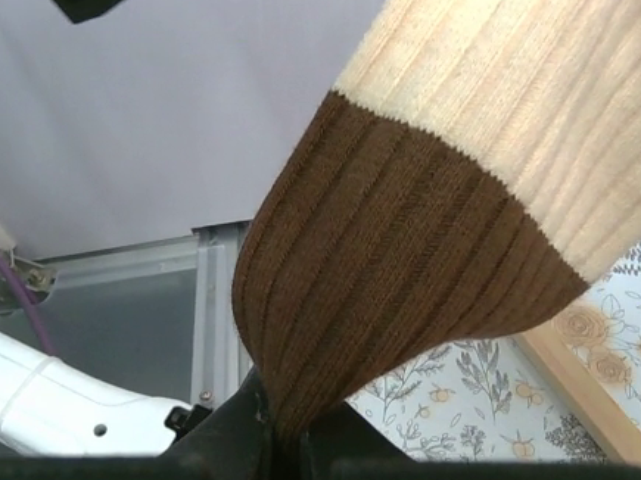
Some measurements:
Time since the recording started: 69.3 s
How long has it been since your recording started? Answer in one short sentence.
It has been 69.3 seconds since the recording started.
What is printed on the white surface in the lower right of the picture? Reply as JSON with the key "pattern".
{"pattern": "flowers and leafy plants"}
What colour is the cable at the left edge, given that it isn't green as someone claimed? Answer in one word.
Purple
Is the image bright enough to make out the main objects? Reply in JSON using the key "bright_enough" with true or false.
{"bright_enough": true}
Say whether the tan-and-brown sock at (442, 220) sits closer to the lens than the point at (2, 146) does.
Yes
